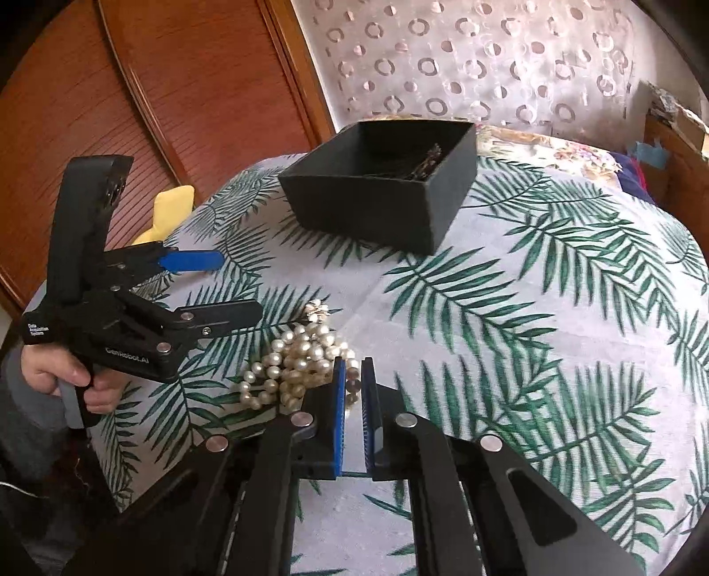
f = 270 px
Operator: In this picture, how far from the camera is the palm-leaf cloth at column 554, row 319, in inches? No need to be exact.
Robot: The camera is 5 in from the palm-leaf cloth at column 554, row 319.
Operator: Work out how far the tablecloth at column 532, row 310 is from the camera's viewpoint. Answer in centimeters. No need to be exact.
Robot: Somewhere near 13 cm.
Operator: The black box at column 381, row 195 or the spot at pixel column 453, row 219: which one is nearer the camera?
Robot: Should be the black box at column 381, row 195.
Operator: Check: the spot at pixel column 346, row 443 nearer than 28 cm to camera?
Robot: yep
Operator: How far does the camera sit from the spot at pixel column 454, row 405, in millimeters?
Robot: 118 mm, roughly.
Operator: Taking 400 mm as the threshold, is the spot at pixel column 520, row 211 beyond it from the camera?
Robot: nope
